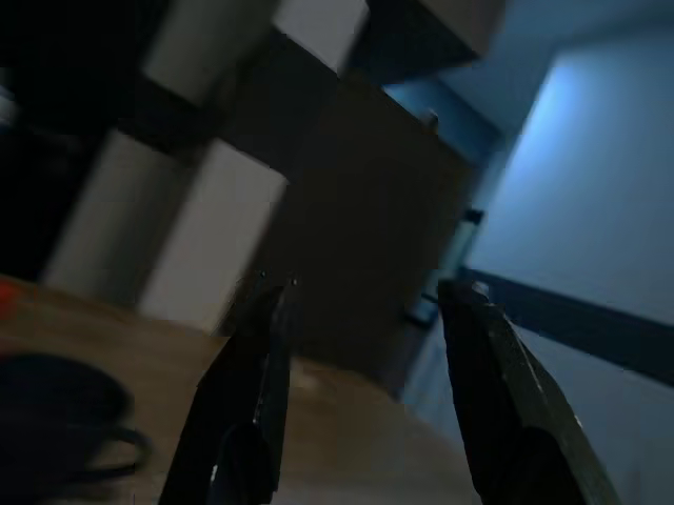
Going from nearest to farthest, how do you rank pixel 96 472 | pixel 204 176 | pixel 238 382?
pixel 238 382 < pixel 96 472 < pixel 204 176

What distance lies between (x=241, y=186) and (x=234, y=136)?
0.096 metres

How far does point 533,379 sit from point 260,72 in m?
0.858

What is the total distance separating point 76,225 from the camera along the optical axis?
0.910 metres

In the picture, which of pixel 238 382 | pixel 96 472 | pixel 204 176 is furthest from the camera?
pixel 204 176

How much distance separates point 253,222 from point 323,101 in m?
0.293

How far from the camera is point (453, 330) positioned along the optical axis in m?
0.092

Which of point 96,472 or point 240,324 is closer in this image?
point 240,324

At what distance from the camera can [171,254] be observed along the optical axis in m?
0.791

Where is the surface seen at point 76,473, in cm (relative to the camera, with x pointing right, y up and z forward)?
(-16.9, -14.4, 27.0)

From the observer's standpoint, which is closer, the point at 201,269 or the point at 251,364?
the point at 251,364

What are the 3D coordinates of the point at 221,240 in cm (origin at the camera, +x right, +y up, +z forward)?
(-23.3, 1.5, 83.0)

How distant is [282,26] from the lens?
32.81 inches

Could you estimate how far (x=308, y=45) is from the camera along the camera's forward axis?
2.833ft

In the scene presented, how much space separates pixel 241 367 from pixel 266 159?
2.668ft

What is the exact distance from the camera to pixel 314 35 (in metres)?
0.870

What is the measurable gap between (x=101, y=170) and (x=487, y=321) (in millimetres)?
1011

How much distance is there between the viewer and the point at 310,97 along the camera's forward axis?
34.30 inches

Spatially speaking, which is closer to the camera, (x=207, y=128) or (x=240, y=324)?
(x=240, y=324)

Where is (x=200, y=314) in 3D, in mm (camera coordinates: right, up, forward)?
(-273, -127, 825)

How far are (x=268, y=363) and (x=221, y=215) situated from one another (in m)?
0.786

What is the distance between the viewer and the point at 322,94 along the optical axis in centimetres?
88.5

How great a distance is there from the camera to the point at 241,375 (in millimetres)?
72
